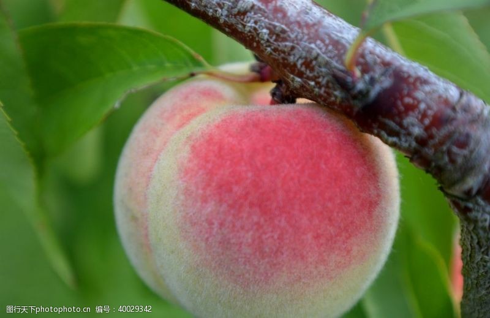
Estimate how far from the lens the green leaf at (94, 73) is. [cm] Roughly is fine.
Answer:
20
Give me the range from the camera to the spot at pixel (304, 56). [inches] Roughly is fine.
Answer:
7
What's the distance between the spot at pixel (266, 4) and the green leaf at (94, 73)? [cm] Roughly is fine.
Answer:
5
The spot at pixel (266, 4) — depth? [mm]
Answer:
171
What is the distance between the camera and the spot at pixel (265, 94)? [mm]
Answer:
200
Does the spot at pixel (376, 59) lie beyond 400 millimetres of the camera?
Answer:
No
